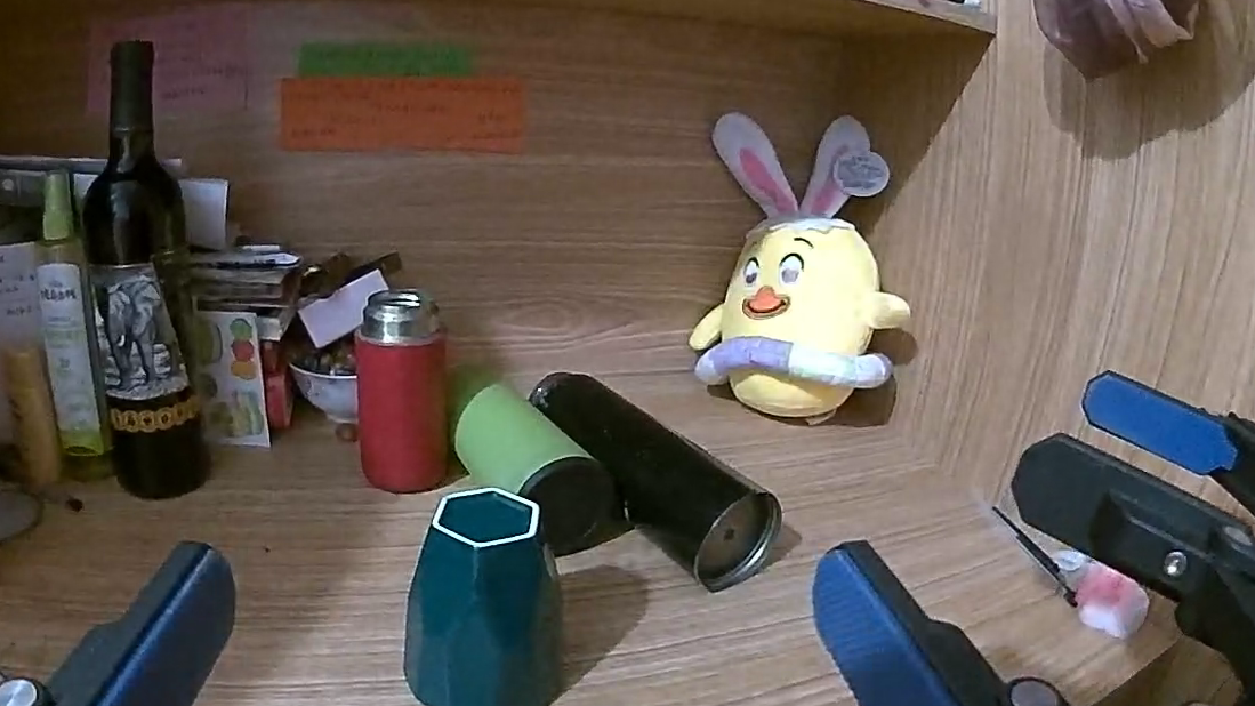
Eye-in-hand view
Q1. If this image were rotated a full 360 degrees, on which side of the wine bottle near (135,231) would the yellow plush chick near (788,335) be, left or right?
A1. right

Q2. Suppose a cable pulls the dark green faceted cup and the red flask toward the lens at the same speed. Does the dark green faceted cup arrive first?
A2. yes

Q3. If y increases upward from the bottom of the image, is the y of the yellow plush chick minus the y of the dark green faceted cup negative or positive?
A3. positive

Q4. If the dark green faceted cup is struck on the side facing away from the wine bottle near (135,231), which way does it get knocked from the camera's view, left or right?
A4. left

Q5. After rotating the image 360 degrees, does the dark green faceted cup appear to the left of the yellow plush chick?
A5. yes

